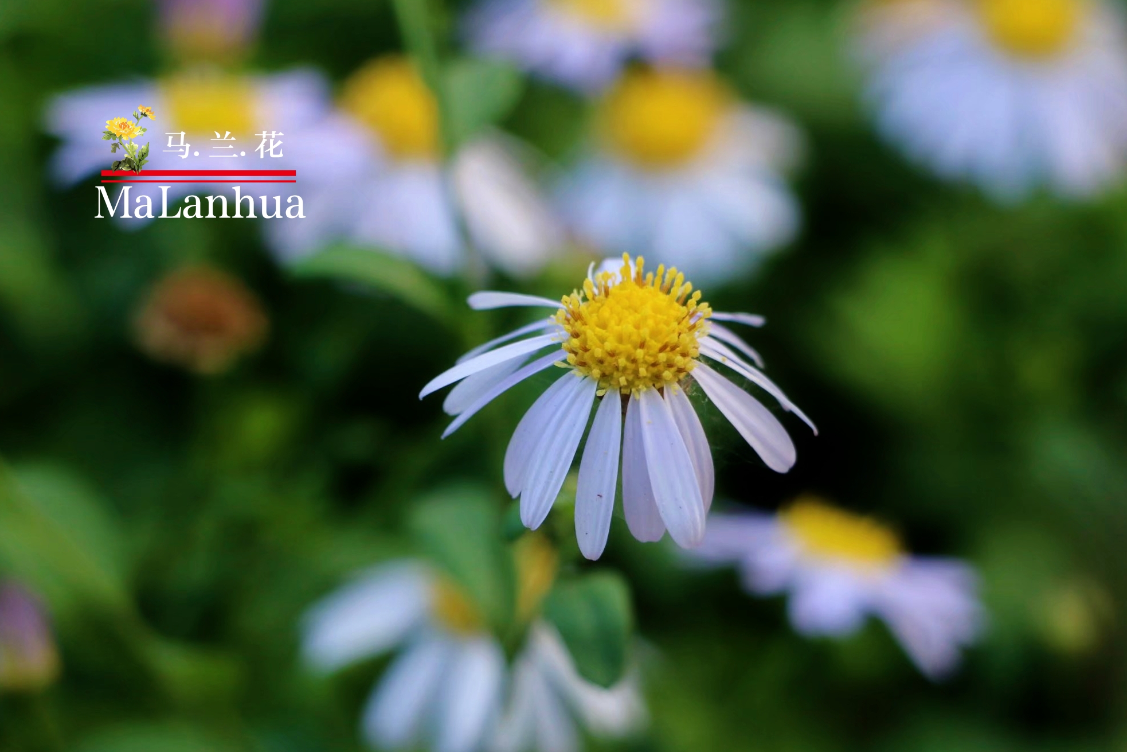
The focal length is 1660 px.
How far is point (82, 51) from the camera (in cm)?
21.3
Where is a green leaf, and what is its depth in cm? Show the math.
Location: (381, 277)
Edge pixels: (298, 261), (450, 301)
Apparent size = sqrt((450 - 298)^2 + (301 - 261)^2) = 157 px
True size ≈ 1.4 cm
Distance from the camera = focal length * true size / apparent size = 1660 * 1.4 / 157 = 14.8 cm
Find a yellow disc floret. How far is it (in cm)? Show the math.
Location: (634, 328)
Edge pixels: (568, 336), (711, 314)
Apparent size = sqrt((711 - 568)^2 + (336 - 314)^2) = 145 px
True size ≈ 1.1 cm
Distance from the camera = focal length * true size / apparent size = 1660 * 1.1 / 145 = 12.6 cm
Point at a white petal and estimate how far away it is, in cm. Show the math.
Location: (598, 477)
Edge pixels: (587, 557), (611, 392)
Apparent size = sqrt((611 - 587)^2 + (557 - 392)^2) = 167 px
True size ≈ 1.1 cm
Distance from the camera = focal length * true size / apparent size = 1660 * 1.1 / 167 = 10.9 cm
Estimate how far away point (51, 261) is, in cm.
19.8
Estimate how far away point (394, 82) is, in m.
0.212
